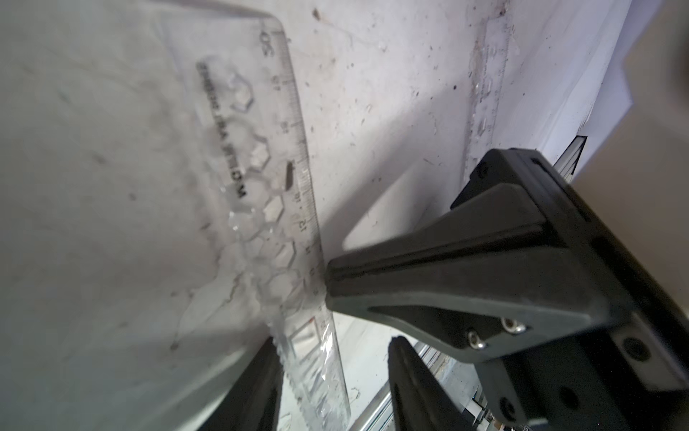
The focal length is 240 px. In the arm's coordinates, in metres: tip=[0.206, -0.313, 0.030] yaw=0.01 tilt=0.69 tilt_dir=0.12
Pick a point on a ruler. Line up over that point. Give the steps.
Ruler: at (226, 45)
Going straight down, the gripper lands at: (316, 322)
Error right in the picture ≈ -0.023 m
Error up in the picture ≈ 0.095 m
Picture right, in the arm's axes = (cos(yaw), sin(yaw)) = (cos(0.01), sin(0.01)) = (1.000, 0.010)
Picture up, in the arm's axes = (-sin(yaw), cos(yaw)) = (-0.010, 1.000)
Move = error right × picture right + error up × picture up = -0.023 × (1.000, 0.010) + 0.095 × (-0.010, 1.000) = (-0.024, 0.095) m
Goal = tip + move = (0.206, -0.313) + (-0.024, 0.095) = (0.182, -0.218) m
Length of the move = √((-0.024)² + 0.095²) = 0.098 m
Lined up already (within 0.02 m)? 0.098 ≥ 0.02, so no
